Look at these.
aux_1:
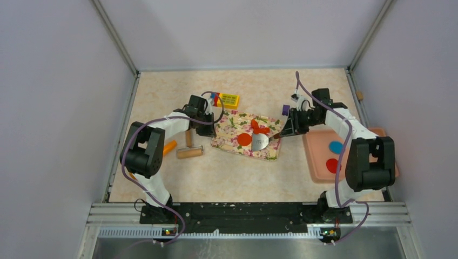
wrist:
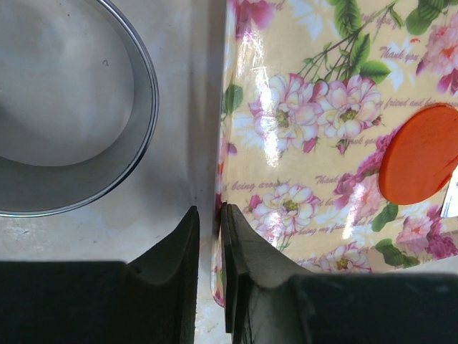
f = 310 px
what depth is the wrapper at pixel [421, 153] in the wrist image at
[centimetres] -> 18.6 cm.
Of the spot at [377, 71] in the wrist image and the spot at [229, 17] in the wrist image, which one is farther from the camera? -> The spot at [377, 71] in the wrist image.
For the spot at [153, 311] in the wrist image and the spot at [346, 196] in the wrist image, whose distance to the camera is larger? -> The spot at [346, 196] in the wrist image.
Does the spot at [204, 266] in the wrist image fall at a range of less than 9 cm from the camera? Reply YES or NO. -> NO.
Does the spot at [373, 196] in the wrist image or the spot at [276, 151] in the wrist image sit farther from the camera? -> The spot at [373, 196] in the wrist image.
